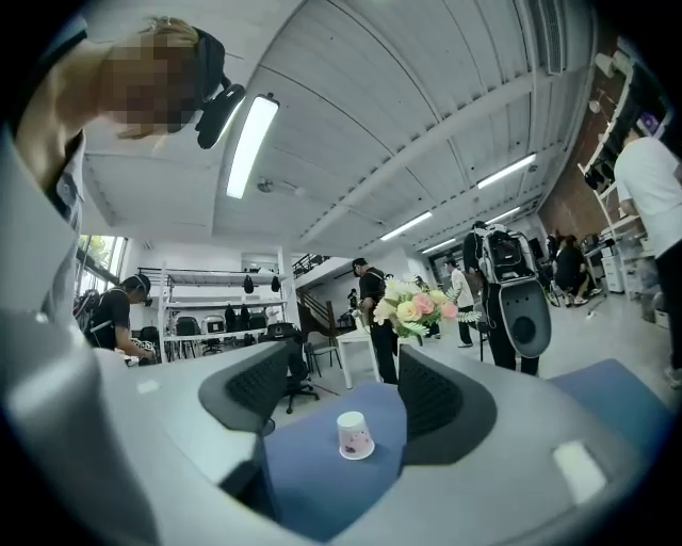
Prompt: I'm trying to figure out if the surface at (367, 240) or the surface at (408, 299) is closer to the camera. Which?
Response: The surface at (408, 299)

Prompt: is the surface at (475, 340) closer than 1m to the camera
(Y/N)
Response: N

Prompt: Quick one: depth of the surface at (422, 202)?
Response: 3.11m

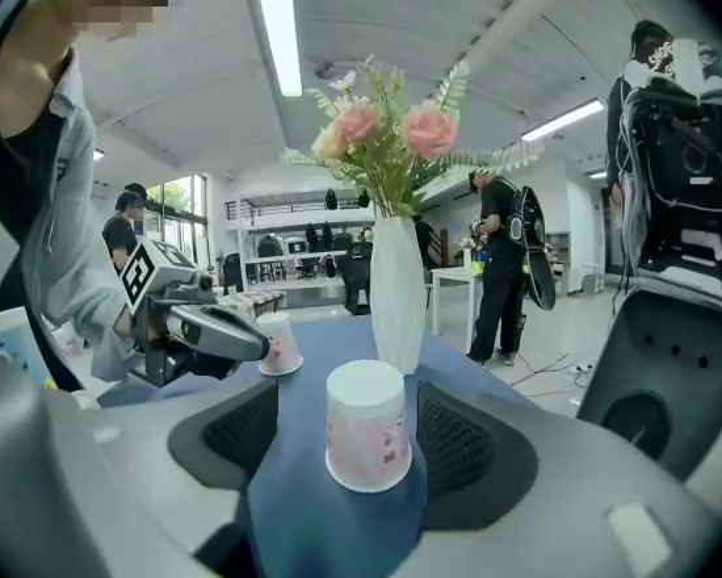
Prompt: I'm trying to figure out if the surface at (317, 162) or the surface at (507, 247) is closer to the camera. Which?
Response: The surface at (317, 162)

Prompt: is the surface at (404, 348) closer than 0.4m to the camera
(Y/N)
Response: Y

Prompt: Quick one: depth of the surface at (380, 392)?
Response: 0.12m

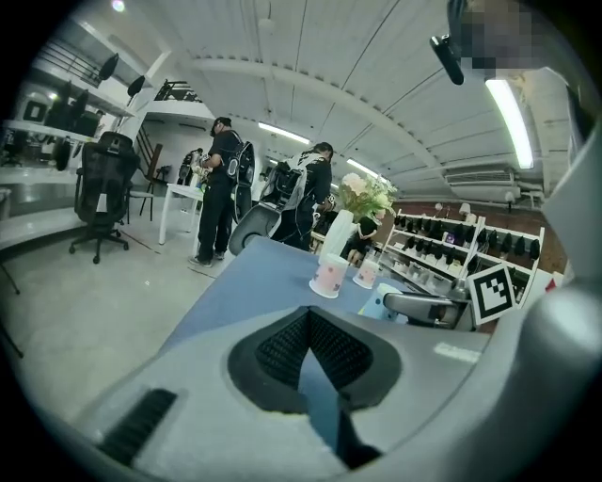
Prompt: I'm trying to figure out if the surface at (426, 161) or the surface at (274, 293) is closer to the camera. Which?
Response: The surface at (274, 293)

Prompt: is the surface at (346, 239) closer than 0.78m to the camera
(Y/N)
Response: Y

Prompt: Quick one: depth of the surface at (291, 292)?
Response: 0.26m

